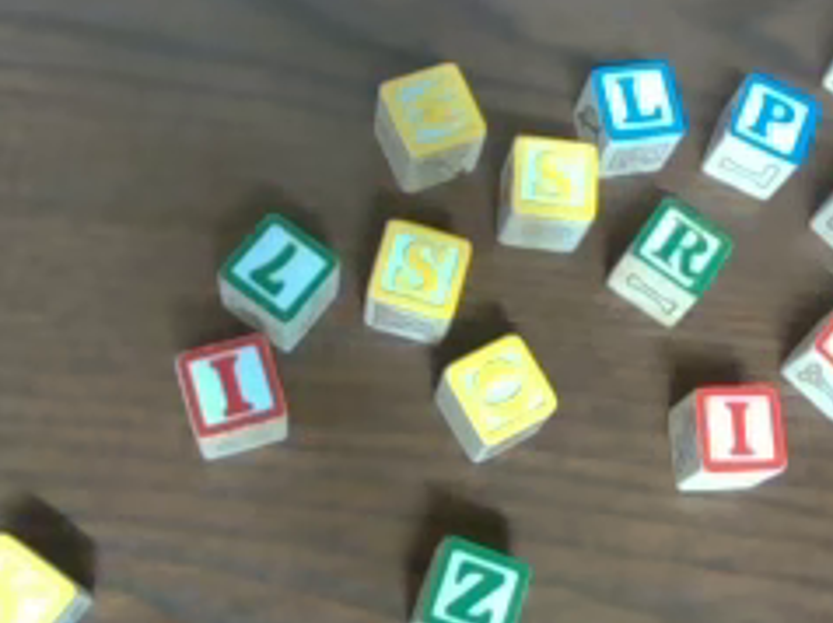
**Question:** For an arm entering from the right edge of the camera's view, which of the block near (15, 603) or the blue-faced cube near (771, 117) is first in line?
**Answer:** the blue-faced cube

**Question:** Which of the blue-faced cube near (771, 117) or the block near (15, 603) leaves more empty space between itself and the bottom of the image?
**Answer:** the blue-faced cube

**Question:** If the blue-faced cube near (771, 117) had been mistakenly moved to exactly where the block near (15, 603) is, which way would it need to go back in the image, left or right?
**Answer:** right

